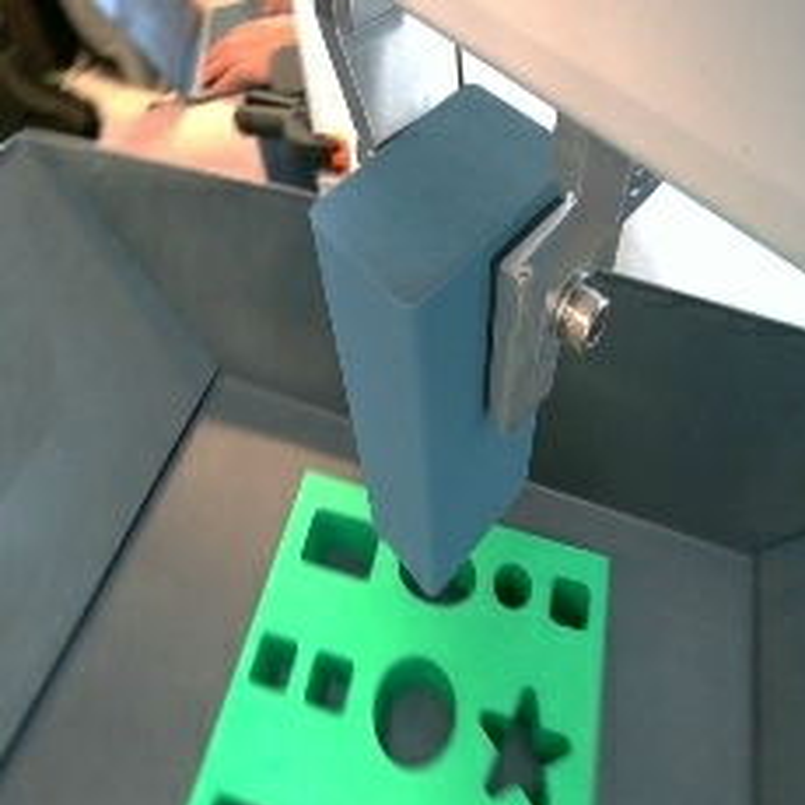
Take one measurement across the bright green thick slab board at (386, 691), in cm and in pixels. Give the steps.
Real size ≈ 23.4 cm
Opposite edges: (233, 683), (600, 704)
Size in the image = √((600 - 233)² + (704 - 683)²) = 368 px
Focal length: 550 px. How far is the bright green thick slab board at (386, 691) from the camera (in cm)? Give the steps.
Depth = focal length × real size / size in the image = 550 × 23.4 / 368 = 35.0 cm
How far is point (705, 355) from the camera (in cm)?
36.1
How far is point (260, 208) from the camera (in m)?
0.43
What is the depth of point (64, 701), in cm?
39.5
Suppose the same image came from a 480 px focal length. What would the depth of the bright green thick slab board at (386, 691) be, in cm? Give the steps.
Depth = focal length × real size / size in the image = 480 × 23.4 / 368 = 30.5 cm
